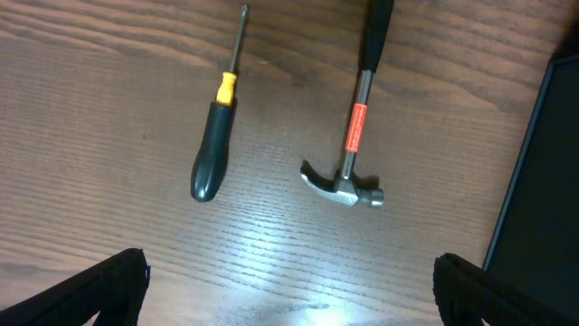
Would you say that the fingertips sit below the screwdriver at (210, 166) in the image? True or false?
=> true
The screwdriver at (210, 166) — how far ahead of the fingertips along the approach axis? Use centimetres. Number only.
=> 12.6
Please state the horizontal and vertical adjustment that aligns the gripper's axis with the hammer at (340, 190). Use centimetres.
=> right by 3.8, down by 4.5
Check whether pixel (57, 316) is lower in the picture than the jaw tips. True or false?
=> true
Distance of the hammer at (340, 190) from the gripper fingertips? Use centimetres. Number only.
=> 13.4
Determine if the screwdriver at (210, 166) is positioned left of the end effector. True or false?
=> true
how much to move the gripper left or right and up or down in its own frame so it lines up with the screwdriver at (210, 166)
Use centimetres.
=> left by 6.1, down by 2.7
